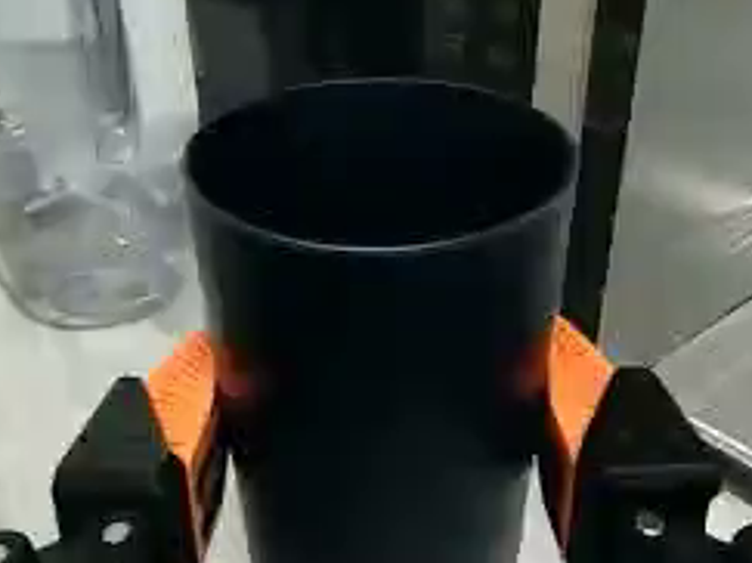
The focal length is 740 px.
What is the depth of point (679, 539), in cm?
12.6
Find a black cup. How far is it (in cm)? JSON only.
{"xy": [379, 221], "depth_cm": 19.8}
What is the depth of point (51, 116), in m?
0.38
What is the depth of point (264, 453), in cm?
14.9
